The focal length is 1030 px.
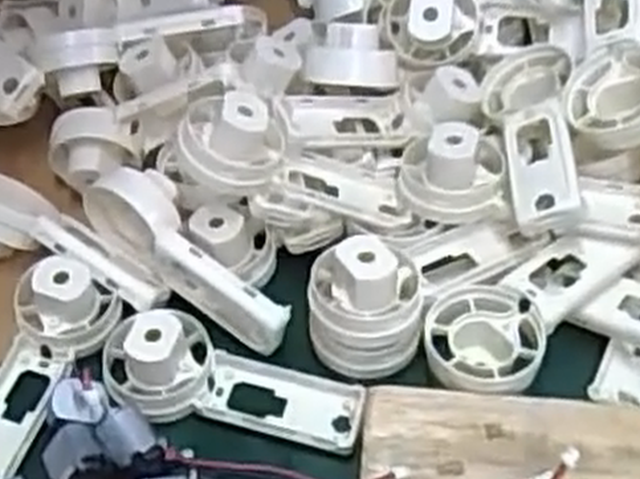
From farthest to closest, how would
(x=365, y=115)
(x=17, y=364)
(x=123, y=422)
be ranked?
1. (x=365, y=115)
2. (x=17, y=364)
3. (x=123, y=422)

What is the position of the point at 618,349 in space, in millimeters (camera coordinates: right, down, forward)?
(104, 38, 381)

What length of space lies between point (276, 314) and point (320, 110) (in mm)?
91

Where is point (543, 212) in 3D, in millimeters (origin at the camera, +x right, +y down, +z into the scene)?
(77, -10, 368)

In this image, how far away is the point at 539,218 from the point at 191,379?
0.135m

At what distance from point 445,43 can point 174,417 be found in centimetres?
19.1

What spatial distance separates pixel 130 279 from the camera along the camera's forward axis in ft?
1.268

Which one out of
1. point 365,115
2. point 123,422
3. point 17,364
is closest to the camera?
point 123,422

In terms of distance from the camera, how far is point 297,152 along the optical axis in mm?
399

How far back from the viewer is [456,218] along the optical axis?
0.392 metres

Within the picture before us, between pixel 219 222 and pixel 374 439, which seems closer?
pixel 374 439

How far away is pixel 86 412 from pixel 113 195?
86 mm

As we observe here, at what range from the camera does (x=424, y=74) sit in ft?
1.410

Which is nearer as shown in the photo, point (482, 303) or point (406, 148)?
point (482, 303)

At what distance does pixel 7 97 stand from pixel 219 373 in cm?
13.9

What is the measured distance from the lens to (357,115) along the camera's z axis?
1.393ft

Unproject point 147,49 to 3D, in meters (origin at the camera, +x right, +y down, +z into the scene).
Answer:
(-0.074, -0.081, 0.428)

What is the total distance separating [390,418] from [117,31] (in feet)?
0.633

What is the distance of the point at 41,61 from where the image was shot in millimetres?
406

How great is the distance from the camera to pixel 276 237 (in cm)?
40.4

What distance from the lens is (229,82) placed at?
38.3cm

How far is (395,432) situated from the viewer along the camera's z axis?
345mm
